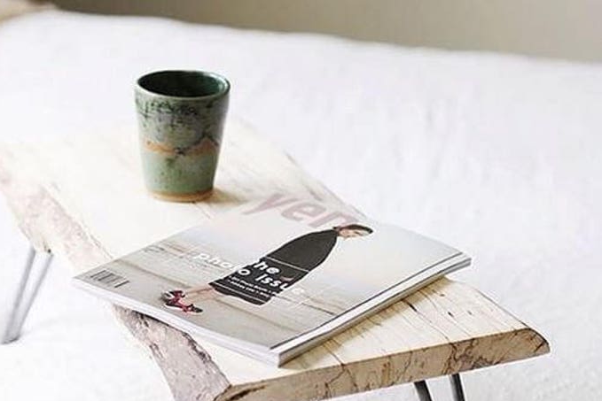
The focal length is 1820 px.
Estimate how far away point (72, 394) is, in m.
1.50
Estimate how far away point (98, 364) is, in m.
1.55
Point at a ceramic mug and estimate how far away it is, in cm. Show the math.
Location: (181, 131)
Opposite edges: (178, 200), (183, 71)
Size in the image = √((183 − 178)² + (200 − 71)²) = 129 px
Real size ≈ 10.5 cm
Distance from the camera = focal length × real size / size in the image = 1820 × 10.5 / 129 = 148.1 cm
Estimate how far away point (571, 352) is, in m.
1.59
